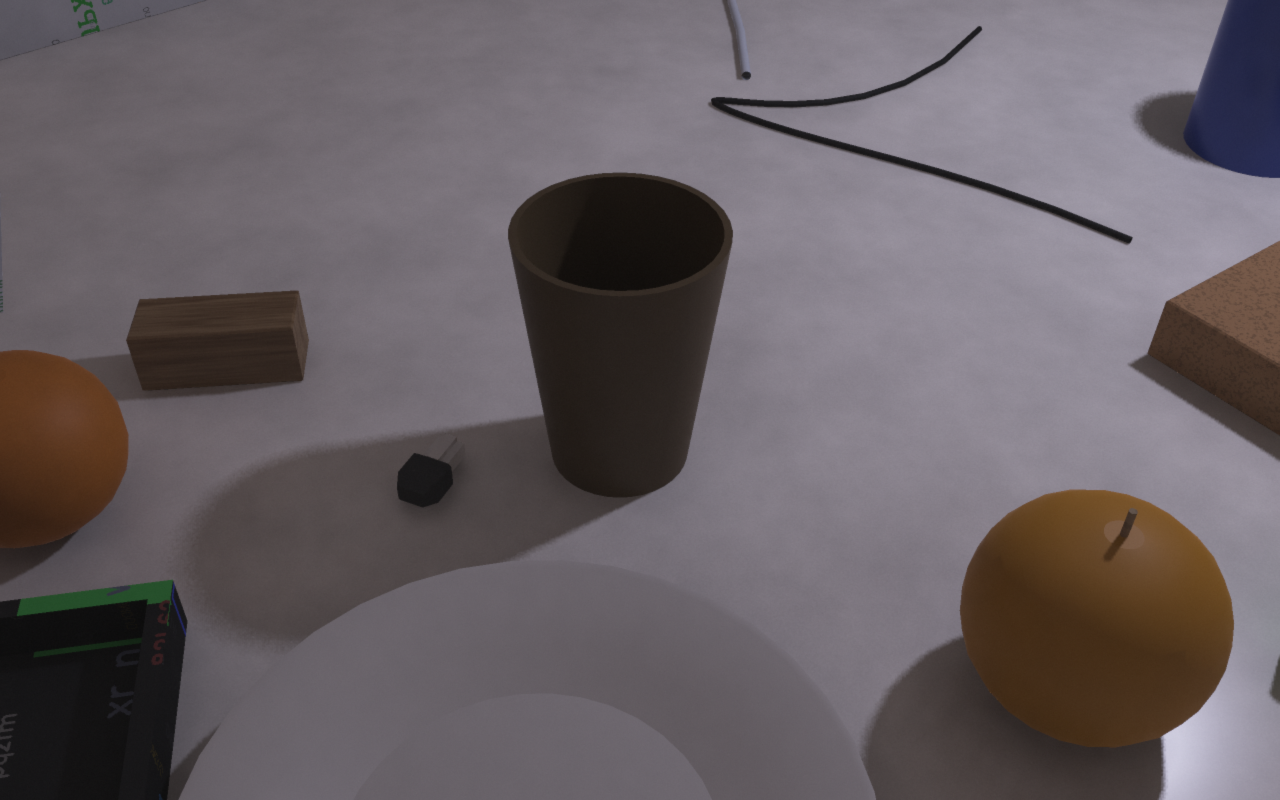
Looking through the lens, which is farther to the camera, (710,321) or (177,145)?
(177,145)

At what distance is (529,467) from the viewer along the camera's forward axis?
49.9 centimetres

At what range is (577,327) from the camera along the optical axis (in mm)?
422

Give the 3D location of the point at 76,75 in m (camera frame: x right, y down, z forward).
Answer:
(-0.348, -0.201, 0.757)

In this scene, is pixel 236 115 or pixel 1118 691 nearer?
pixel 1118 691

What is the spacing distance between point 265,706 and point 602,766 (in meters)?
0.108

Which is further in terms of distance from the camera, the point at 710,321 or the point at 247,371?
the point at 247,371

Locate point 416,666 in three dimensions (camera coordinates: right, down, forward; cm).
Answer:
(-7.5, 8.9, 41.0)

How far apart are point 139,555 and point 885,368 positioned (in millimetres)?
320

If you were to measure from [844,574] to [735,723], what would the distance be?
8.7 centimetres

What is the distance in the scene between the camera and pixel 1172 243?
632 millimetres

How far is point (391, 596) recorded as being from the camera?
42.0cm

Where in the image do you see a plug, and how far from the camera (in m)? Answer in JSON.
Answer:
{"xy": [430, 472], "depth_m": 0.480}

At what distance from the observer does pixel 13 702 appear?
40.7 centimetres

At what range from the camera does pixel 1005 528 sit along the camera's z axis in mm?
392

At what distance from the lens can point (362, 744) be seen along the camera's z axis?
0.392 metres

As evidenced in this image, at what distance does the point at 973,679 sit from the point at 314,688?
0.222 metres

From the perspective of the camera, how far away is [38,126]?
2.322ft
